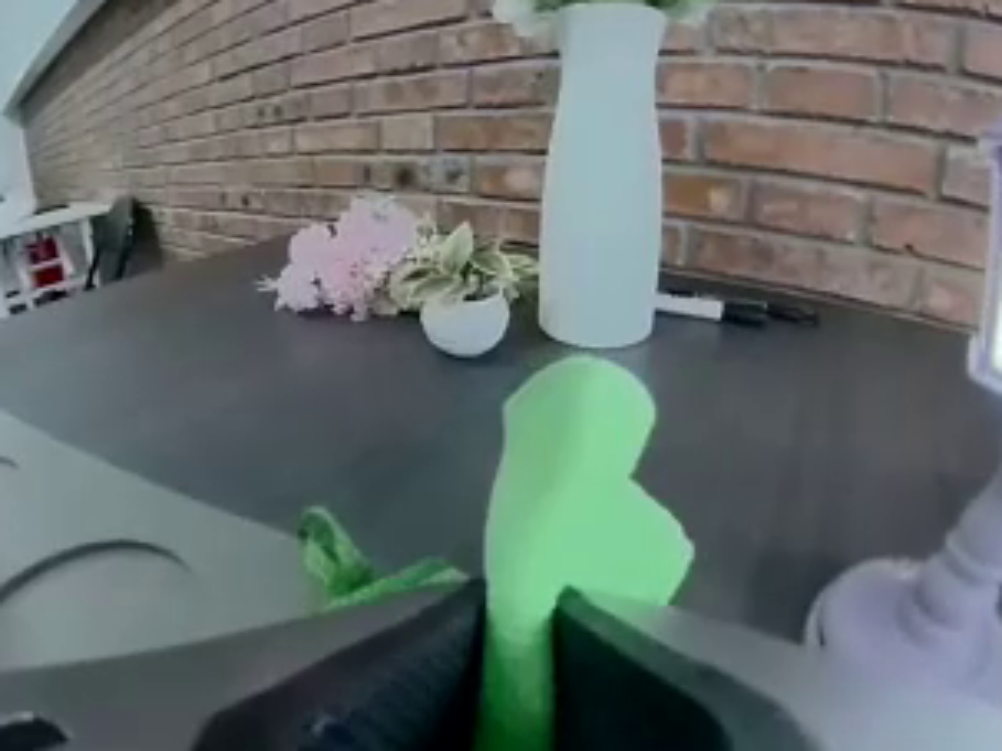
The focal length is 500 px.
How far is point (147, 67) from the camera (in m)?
1.115
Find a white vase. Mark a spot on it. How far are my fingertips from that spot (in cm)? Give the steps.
Where the fingertips would meet: at (487, 579), depth ≈ 10.7 cm
White vase: at (600, 220), depth ≈ 33.4 cm
Forward = object depth - fingertip depth = 33.4 - 10.7 = 22.7 cm
Right of the fingertips ≈ 6.3 cm
Down from the fingertips ≈ -13.9 cm
Distance = sqrt(forward^2 + right^2 + down^2) = sqrt(22.7^2 + 6.3^2 + (-13.9)^2) = 27.4 cm
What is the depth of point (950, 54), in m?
0.332
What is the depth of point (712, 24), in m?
0.442
